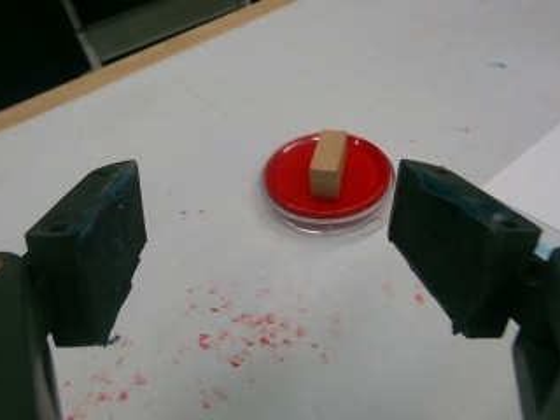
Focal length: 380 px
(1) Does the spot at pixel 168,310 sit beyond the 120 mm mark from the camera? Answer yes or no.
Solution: yes
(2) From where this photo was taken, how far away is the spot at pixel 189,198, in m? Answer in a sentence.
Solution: From the viewpoint of this photo, the spot at pixel 189,198 is 0.251 m away.
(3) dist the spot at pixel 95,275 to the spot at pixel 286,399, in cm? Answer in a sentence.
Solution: The spot at pixel 95,275 and the spot at pixel 286,399 sit about 11.6 cm from each other.
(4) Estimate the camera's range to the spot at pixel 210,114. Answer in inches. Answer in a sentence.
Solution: From the viewpoint of this photo, the spot at pixel 210,114 is 12.6 in away.
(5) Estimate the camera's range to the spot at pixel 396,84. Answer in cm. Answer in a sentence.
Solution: In this image, the depth of the spot at pixel 396,84 is roughly 32.0 cm.
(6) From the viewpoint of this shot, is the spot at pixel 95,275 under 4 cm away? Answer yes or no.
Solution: no
